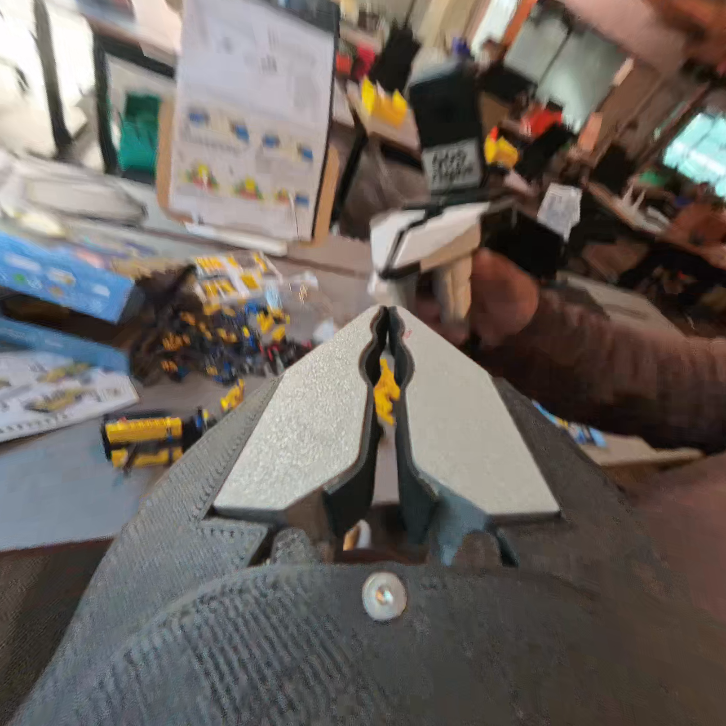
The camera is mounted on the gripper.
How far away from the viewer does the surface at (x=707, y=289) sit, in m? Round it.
3.92 meters
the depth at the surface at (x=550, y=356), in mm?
294 millimeters
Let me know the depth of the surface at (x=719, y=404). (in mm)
292 millimeters
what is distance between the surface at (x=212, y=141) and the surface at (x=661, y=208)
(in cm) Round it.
466 centimeters
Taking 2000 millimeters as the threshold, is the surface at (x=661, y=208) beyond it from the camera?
yes
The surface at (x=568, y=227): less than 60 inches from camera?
no
